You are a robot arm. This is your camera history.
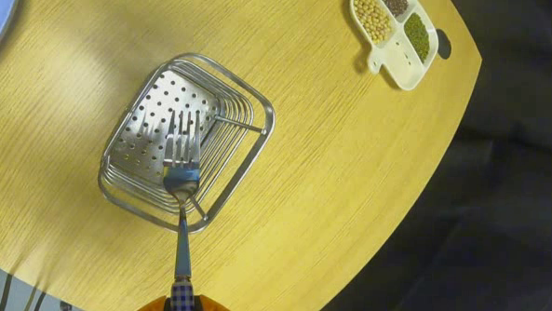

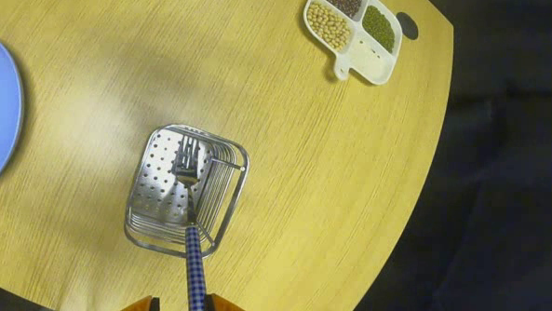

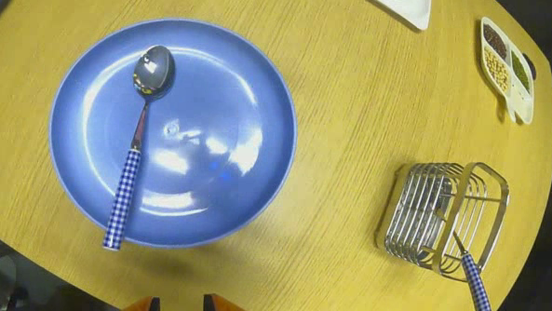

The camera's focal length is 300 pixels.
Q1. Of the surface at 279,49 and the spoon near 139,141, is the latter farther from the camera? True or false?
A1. false

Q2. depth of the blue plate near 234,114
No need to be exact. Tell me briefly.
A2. Estimated at 26 centimetres.

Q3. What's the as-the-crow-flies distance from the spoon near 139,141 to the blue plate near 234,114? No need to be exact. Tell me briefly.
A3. The distance is about 9 centimetres.

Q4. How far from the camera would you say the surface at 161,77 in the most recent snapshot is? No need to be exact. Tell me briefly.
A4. About 23 centimetres from the camera.

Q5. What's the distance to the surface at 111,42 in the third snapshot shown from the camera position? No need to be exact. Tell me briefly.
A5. 21 centimetres or so.

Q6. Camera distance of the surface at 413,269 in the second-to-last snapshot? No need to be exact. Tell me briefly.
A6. Around 52 centimetres.

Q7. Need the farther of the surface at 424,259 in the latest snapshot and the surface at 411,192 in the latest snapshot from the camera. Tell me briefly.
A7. I'd go with the surface at 411,192 in the latest snapshot.

